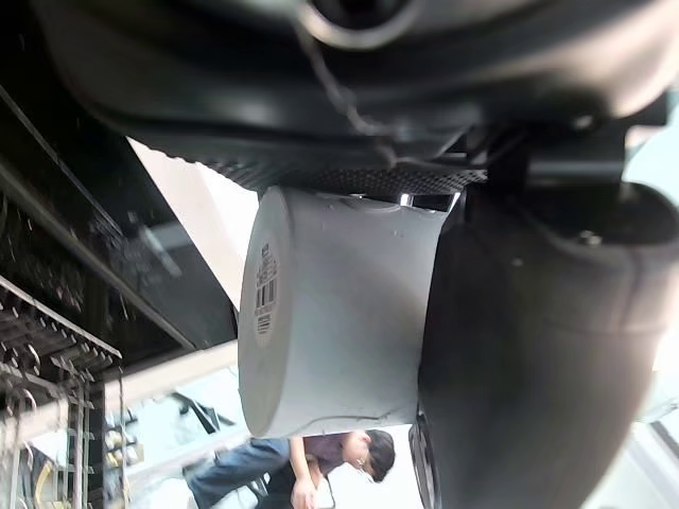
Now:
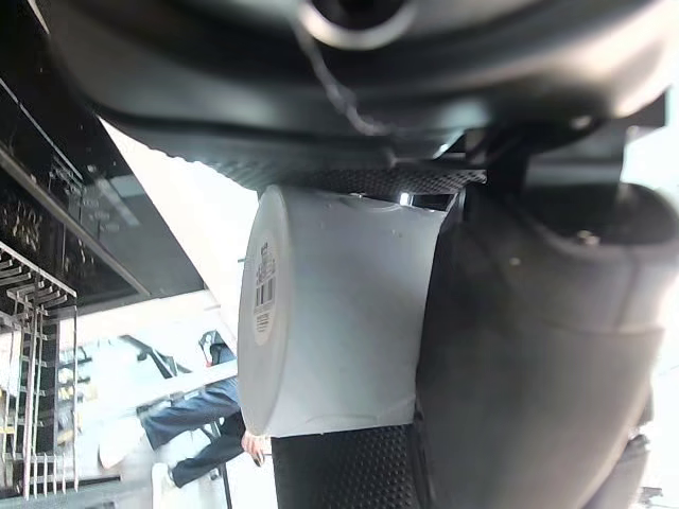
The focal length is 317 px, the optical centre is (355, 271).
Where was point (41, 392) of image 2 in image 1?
[90, 469]
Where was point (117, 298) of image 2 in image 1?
[161, 354]
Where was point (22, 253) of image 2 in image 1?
[67, 317]
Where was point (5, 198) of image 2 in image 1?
[50, 261]
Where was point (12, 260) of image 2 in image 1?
[56, 325]
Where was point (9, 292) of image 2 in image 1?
[53, 359]
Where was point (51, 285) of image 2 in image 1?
[96, 348]
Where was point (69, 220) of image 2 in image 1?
[111, 275]
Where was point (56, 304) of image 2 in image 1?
[101, 368]
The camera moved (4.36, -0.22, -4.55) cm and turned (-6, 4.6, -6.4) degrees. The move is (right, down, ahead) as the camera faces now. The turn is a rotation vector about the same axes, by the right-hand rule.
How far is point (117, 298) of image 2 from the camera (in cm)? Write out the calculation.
In image 1: (161, 354)
Lens distortion: small
With the camera's turn undone = (161, 354) rotated by (6, -4.6, 6.4) degrees = (122, 299)
Shift in x = 122 - 117 = 5 px, too small to triangulate
Estimated depth ≈ 62.0 cm
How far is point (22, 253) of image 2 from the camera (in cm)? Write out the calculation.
In image 1: (67, 317)
Lens distortion: small
With the camera's turn undone = (67, 317) rotated by (6, -4.6, 6.4) degrees = (17, 250)
Shift in x = 17 - 22 = -5 px, too small to triangulate
Estimated depth ≈ 44.9 cm
